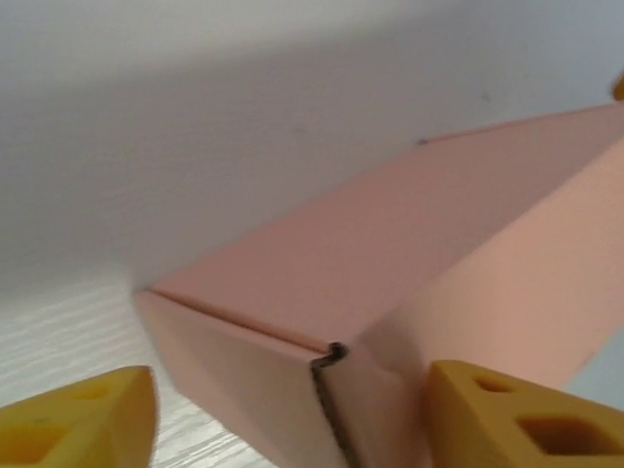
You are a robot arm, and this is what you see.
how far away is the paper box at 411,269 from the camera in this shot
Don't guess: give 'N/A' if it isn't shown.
9.7 cm
